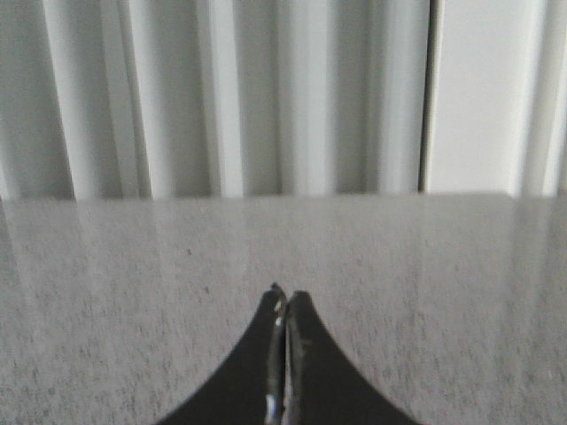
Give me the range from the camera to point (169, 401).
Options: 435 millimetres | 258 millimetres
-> 258 millimetres
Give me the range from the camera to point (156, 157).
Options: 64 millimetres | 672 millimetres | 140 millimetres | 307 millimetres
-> 672 millimetres
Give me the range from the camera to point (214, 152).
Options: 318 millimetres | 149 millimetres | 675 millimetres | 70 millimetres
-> 675 millimetres
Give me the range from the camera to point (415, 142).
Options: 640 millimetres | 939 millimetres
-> 640 millimetres
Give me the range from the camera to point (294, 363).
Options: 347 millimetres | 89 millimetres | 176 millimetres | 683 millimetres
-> 89 millimetres
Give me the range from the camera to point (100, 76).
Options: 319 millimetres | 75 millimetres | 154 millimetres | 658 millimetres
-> 658 millimetres
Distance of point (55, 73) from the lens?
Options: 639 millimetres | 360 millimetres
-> 639 millimetres
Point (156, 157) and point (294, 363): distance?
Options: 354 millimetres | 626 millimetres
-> 626 millimetres
